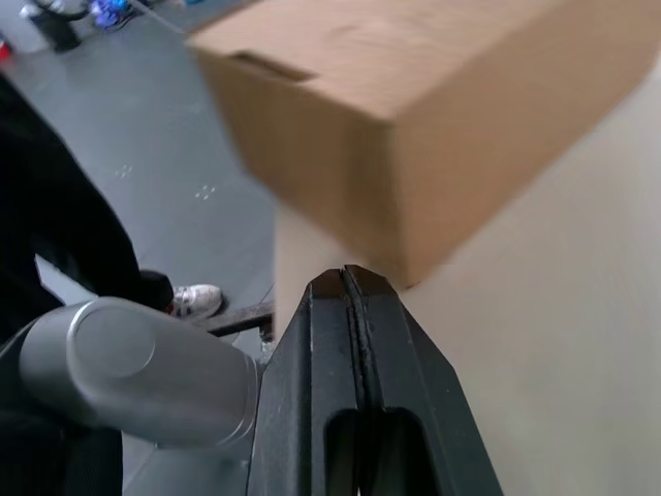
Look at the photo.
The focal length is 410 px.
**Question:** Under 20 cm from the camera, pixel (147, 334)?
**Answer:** No.

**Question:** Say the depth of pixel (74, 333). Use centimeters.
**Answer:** 26.2 cm.

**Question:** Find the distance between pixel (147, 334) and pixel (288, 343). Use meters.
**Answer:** 0.265 m.

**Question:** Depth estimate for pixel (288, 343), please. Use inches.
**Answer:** 2.7 in.

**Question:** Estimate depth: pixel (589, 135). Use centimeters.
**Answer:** 13.6 cm.

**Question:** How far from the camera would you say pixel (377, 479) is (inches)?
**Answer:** 2.5 in.

